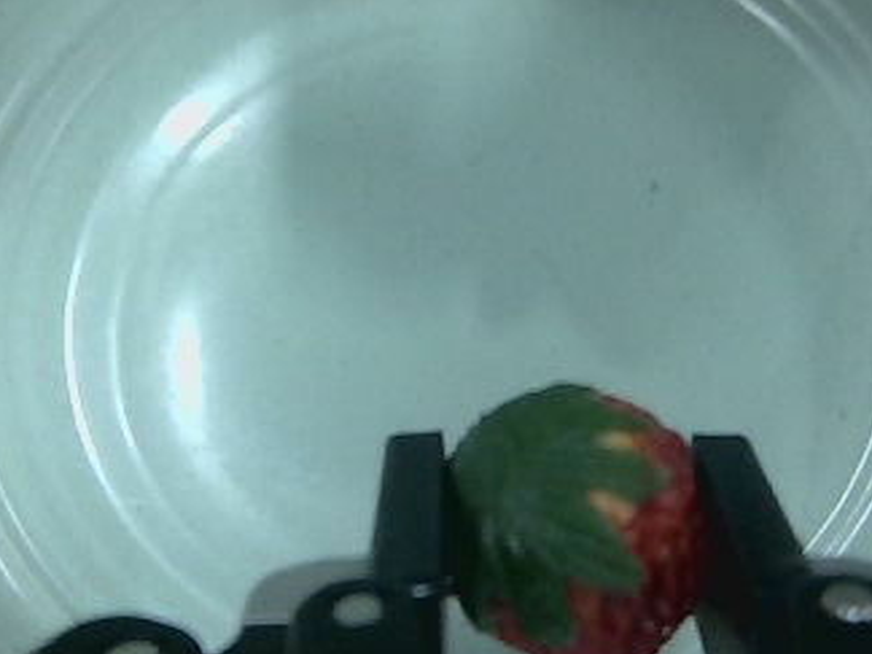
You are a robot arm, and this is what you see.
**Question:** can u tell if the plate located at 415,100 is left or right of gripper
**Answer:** left

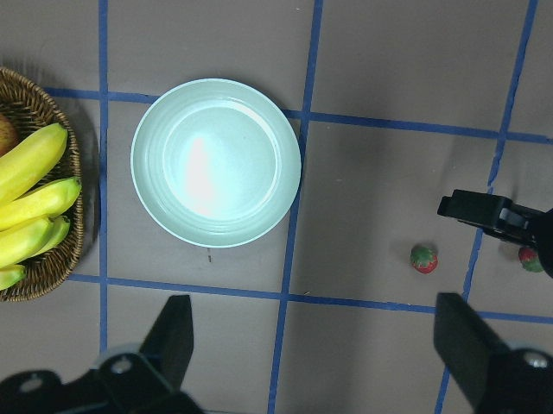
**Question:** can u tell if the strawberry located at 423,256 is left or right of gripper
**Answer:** right

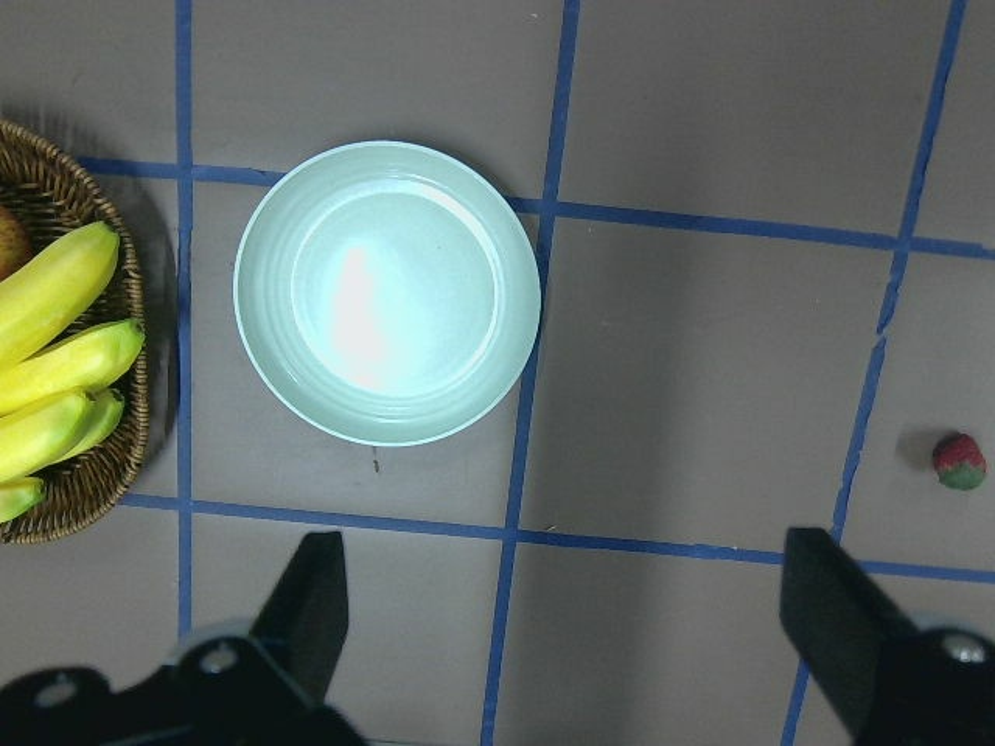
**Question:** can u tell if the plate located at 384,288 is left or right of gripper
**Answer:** left

